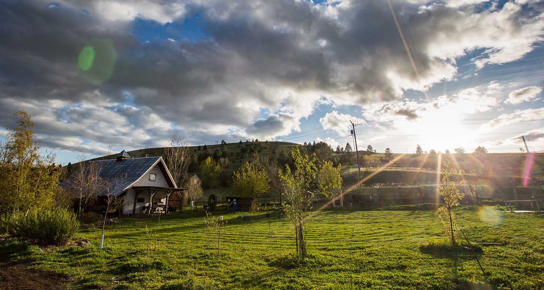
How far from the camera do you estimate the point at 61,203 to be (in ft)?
61.3

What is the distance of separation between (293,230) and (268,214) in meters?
8.54

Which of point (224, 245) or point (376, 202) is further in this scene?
point (376, 202)

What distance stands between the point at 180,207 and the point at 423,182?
46211 millimetres

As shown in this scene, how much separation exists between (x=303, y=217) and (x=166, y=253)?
20.2 feet

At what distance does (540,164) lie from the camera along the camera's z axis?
62125mm

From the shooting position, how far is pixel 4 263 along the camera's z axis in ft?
28.0

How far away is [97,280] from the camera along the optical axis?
6.99 meters

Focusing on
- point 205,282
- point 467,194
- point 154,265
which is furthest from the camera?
point 467,194

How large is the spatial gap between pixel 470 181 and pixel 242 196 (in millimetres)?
38179

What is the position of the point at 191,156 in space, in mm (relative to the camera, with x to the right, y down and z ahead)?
(-26670, 3776, 78438)

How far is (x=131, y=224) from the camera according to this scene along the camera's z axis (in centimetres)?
2030

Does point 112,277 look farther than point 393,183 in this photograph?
No

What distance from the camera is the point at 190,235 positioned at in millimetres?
15133

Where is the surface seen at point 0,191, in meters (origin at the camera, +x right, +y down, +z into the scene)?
(-14.02, 2.43, 12.26)

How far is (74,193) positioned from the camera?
2389cm

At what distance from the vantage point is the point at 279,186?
3866cm

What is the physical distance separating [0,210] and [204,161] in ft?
170

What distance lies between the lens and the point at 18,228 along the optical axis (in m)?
11.4

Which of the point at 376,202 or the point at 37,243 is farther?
the point at 376,202

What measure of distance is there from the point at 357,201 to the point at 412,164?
165ft

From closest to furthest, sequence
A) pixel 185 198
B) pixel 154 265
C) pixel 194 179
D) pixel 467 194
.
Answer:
pixel 154 265, pixel 467 194, pixel 185 198, pixel 194 179

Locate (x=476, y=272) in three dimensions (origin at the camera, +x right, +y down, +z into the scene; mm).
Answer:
(5668, 3529, 6570)
